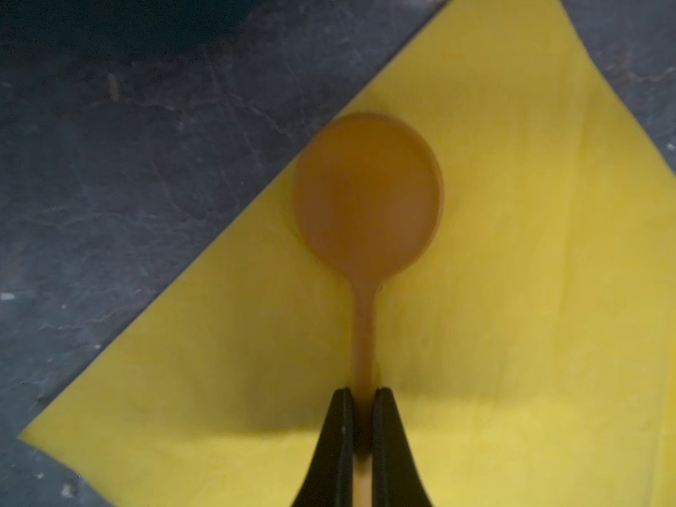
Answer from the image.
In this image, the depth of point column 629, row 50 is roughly 3 in.
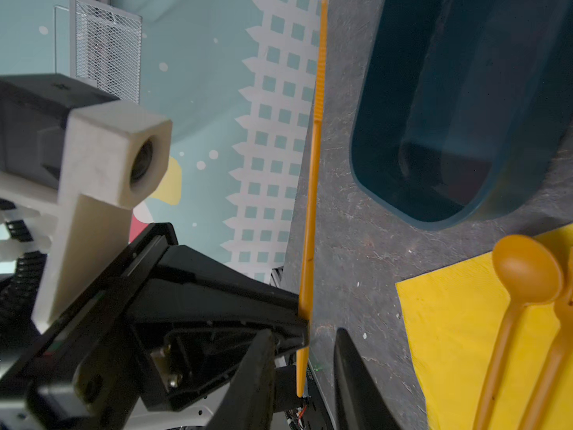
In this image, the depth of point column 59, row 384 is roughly 4 in.
